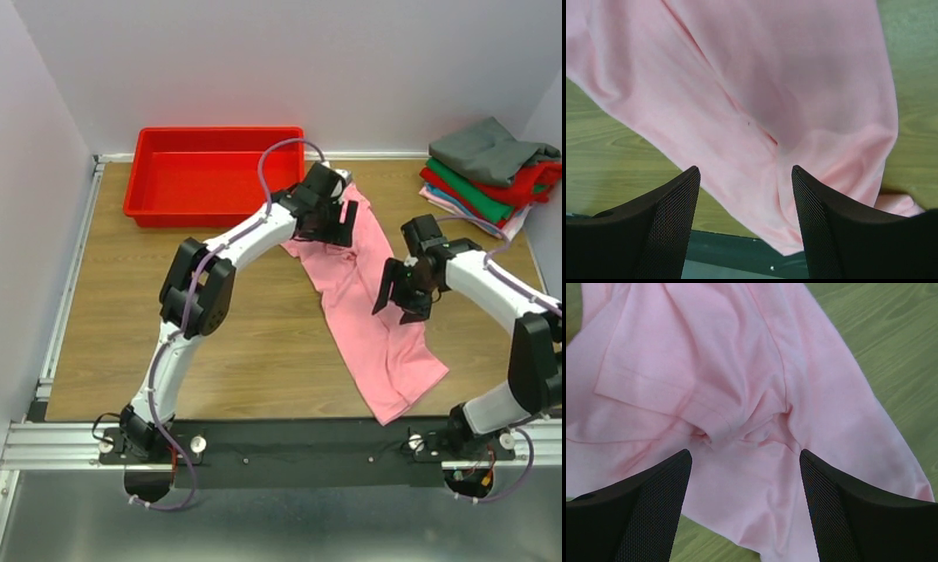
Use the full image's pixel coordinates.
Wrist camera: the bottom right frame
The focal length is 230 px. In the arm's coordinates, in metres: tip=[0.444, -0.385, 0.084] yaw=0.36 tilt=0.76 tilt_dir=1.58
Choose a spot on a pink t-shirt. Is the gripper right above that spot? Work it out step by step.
Pink t-shirt: at (741, 371)
Spot straight below the gripper: (728, 437)
Gap right in the image ≈ 0.012 m
Gap up in the image ≈ 0.057 m
Image right, in the arm's axes = (cos(yaw), sin(yaw)) = (cos(0.36), sin(0.36)) = (0.936, 0.352)
Image up, in the arm's axes = (-sin(yaw), cos(yaw)) = (-0.352, 0.936)
Move = gap right * image right + gap up * image up = 0.012 * (0.936, 0.352) + 0.057 * (-0.352, 0.936) = (-0.009, 0.058) m
Goal = tip + move = (0.444, -0.385) + (-0.009, 0.058) = (0.435, -0.327) m
Distance to move = sqrt((-0.009)^2 + 0.058^2) = 0.059 m
Lined up (within 0.02 m)? 0.059 >= 0.02, so no
